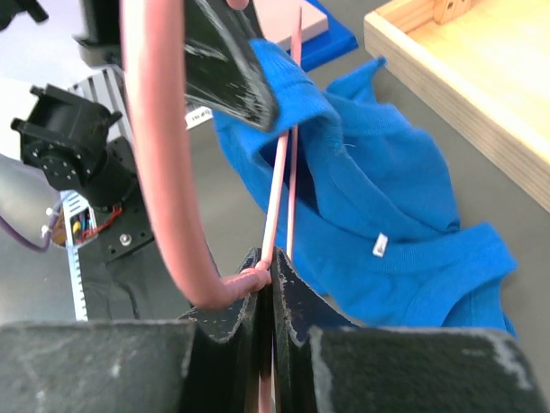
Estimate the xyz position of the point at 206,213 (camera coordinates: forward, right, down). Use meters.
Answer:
(0.427, -0.083, 0.008)

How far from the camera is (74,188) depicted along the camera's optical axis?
393 mm

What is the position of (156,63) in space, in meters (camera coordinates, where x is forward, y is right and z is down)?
(0.046, -0.016, -0.019)

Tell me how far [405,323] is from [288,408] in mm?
257

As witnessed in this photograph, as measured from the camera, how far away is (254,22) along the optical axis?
16.3 centimetres

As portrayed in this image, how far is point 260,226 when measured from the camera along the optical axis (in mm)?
396

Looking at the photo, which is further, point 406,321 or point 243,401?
point 406,321

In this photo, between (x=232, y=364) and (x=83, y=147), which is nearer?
(x=232, y=364)

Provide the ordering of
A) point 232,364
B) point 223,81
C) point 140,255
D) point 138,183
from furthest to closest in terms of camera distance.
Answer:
point 138,183
point 140,255
point 223,81
point 232,364

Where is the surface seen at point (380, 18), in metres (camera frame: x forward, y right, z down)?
(0.441, 0.133, -0.236)

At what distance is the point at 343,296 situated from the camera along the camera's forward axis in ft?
0.979

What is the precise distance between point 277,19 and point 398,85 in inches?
8.88

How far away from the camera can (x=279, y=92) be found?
0.517 ft

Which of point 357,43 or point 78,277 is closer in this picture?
point 78,277

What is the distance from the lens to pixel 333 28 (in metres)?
0.521

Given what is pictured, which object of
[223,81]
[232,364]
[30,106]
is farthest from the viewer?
[30,106]

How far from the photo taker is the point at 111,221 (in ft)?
1.462

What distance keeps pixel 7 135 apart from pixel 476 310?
1.455ft

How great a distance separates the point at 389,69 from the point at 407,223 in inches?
10.36

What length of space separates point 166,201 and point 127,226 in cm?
41.9

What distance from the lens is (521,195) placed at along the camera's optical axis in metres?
0.336

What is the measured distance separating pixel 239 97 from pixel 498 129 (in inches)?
11.18

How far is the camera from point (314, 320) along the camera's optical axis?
0.077m
